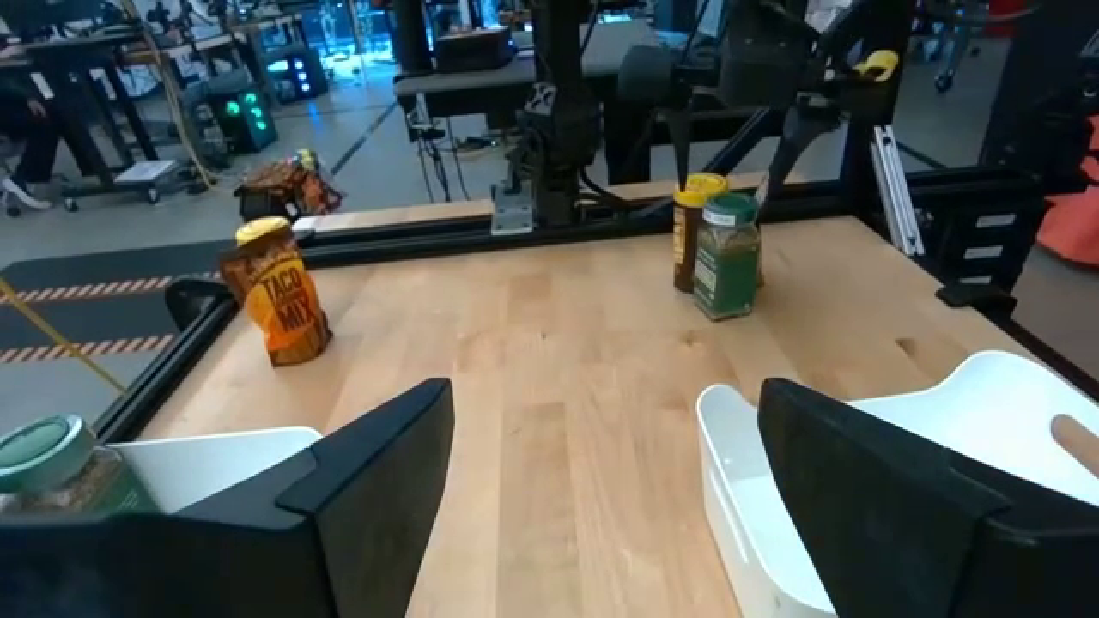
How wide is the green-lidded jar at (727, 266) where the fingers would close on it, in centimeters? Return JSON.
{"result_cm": 5.0}
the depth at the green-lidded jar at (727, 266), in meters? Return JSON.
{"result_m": 0.476}
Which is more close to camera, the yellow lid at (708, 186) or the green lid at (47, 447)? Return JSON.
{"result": "green lid"}
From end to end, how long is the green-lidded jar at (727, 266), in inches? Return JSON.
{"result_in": 4.4}
